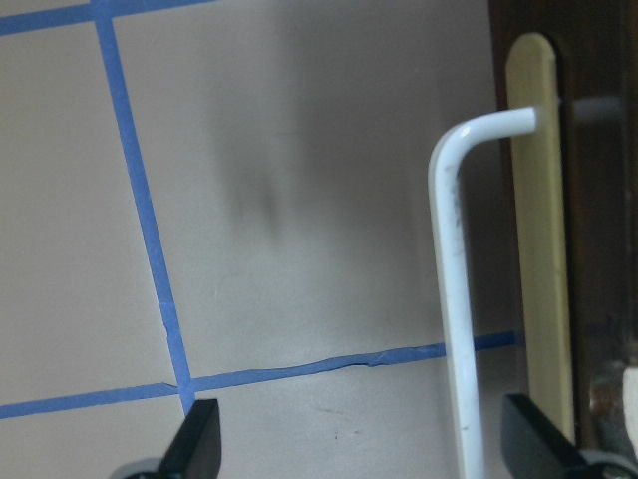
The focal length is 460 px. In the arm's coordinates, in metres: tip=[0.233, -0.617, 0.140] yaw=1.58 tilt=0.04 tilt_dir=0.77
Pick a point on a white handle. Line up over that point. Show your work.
White handle: pixel (449, 300)
Going straight down, the gripper lands at: (336, 298)
Gap right in the image ~ 0.029 m
Gap up in the image ~ 0.040 m
Image right, in the arm's axes = (cos(yaw), sin(yaw)) = (cos(1.58), sin(1.58)) = (-0.009, 1.000)
Image up, in the arm's axes = (-sin(yaw), cos(yaw)) = (-1.000, -0.009)
Move = gap right * image right + gap up * image up = 0.029 * (-0.009, 1.000) + 0.040 * (-1.000, -0.009) = (-0.040, 0.029) m
Goal = tip + move = (0.233, -0.617) + (-0.040, 0.029) = (0.193, -0.588) m
Length of the move = sqrt((-0.040)**2 + 0.029**2) = 0.049 m
Lined up before the move (within 0.02 m)? 0.049 >= 0.02, so no
